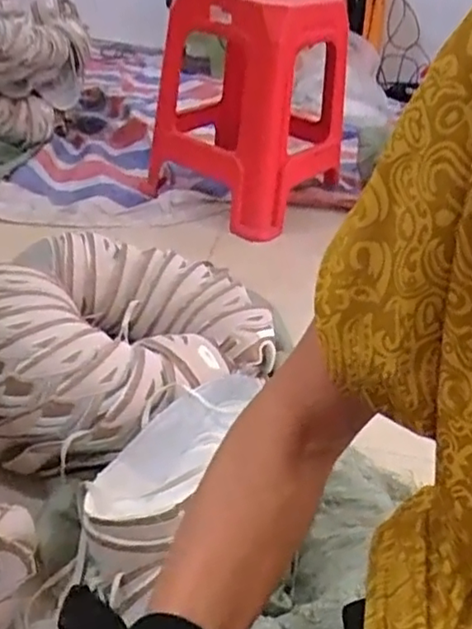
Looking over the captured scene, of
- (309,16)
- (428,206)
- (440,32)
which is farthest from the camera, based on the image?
(440,32)

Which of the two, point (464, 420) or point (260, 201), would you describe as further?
point (260, 201)

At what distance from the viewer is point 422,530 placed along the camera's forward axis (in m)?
0.336

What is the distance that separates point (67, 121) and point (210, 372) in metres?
1.135

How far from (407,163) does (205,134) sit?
159.7 cm

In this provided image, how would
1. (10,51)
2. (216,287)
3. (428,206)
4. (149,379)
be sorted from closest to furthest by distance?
(428,206)
(149,379)
(216,287)
(10,51)

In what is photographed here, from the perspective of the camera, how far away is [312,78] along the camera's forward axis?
219.0cm

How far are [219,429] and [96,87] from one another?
4.913 feet

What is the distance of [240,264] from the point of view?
139.5cm

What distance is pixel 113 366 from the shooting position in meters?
0.787

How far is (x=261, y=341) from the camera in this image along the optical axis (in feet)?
2.955

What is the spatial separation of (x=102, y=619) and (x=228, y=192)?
1375mm

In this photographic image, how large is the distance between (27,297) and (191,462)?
0.313m

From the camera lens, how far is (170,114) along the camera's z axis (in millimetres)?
1493

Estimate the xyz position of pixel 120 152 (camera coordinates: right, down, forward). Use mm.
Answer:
(-299, -421, 1664)

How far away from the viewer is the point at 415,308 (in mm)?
265

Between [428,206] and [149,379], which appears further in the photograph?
[149,379]

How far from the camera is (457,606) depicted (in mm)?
292

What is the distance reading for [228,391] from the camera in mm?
780

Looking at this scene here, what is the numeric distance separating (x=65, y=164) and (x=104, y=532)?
4.063 ft

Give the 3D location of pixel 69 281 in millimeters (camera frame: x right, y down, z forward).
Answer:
(-271, -54, 1042)

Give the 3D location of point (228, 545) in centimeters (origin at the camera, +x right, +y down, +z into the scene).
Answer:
(-0.3, 10.7, 29.1)

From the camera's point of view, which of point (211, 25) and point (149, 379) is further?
point (211, 25)
